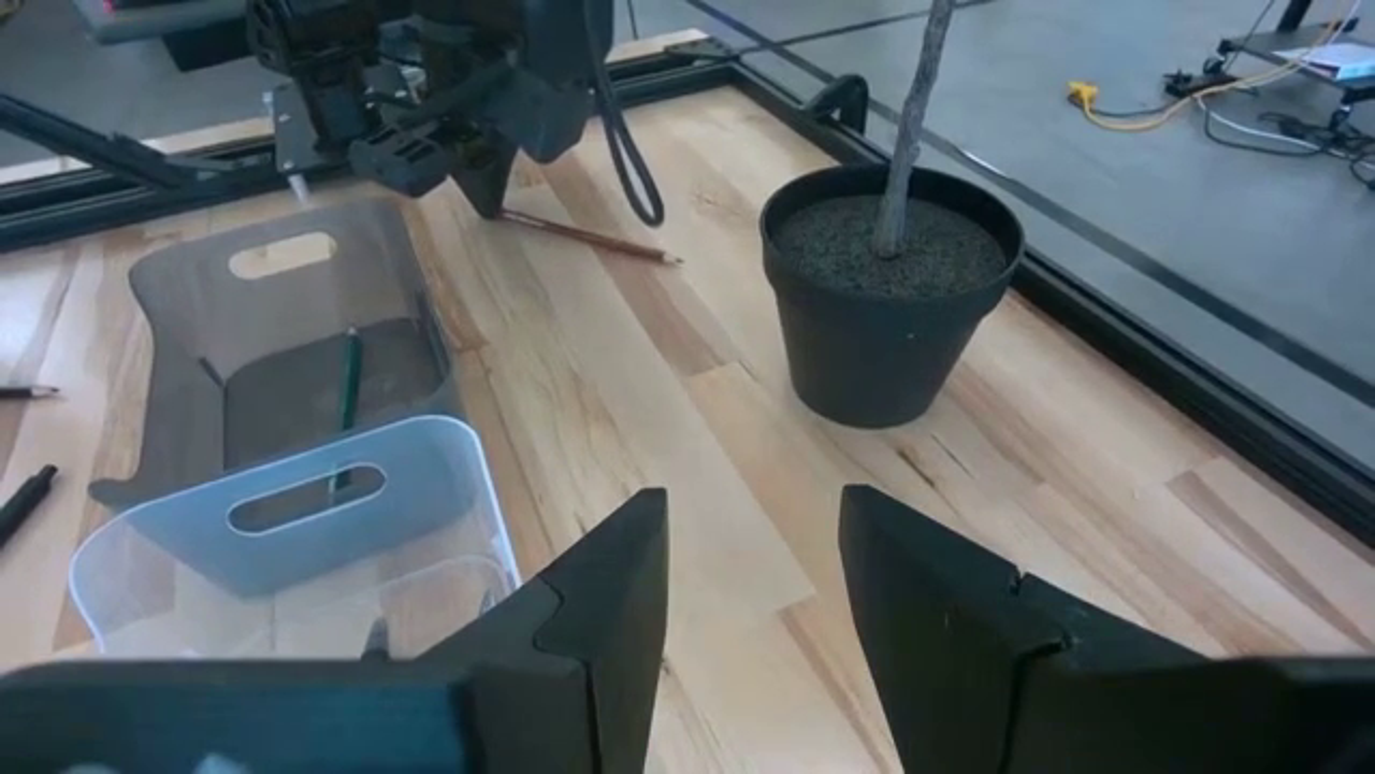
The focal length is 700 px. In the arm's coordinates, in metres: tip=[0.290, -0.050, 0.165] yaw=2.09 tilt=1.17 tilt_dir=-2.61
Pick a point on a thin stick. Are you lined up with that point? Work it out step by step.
Thin stick: pixel (589, 237)
Spot straight below the gripper: below the image
Offset right in the image ≈ -0.089 m
Offset up in the image ≈ 0.381 m
Image right, in the arm's axes = (cos(yaw), sin(yaw)) = (cos(2.09), sin(2.09)) = (-0.496, 0.868)
Image up, in the arm's axes = (-sin(yaw), cos(yaw)) = (-0.868, -0.496)
Move = offset right × image right + offset up × image up = -0.089 × (-0.496, 0.868) + 0.381 × (-0.868, -0.496) = (-0.287, -0.266) m
New position = tip + move = (0.290, -0.050) + (-0.287, -0.266) = (0.003, -0.316) m
Distance to move = √((-0.287)² + (-0.266)²) = 0.391 m
Lined up (within 0.02 m)? 0.391 ≥ 0.02, so no
